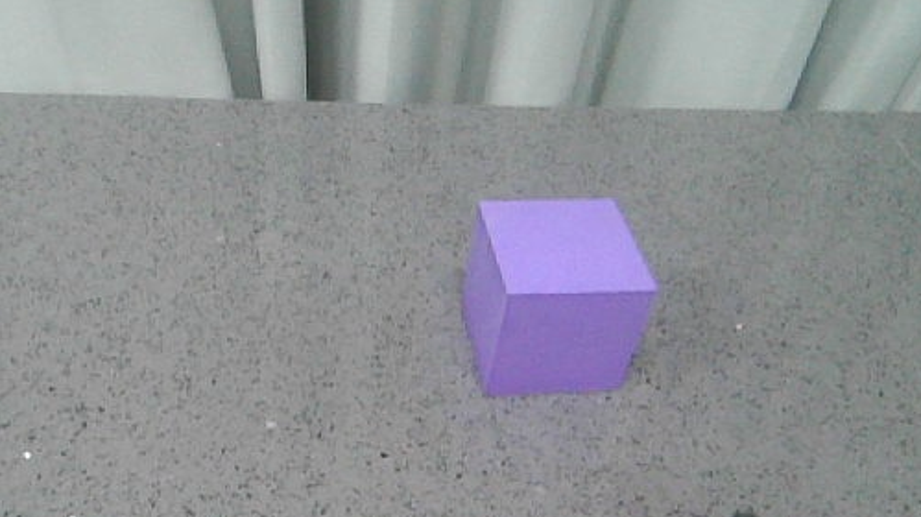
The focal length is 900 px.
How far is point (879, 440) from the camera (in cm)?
38.9
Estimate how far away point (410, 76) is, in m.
0.568
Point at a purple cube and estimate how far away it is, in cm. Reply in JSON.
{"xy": [560, 287], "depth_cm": 35.2}
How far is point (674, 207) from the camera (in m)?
0.499
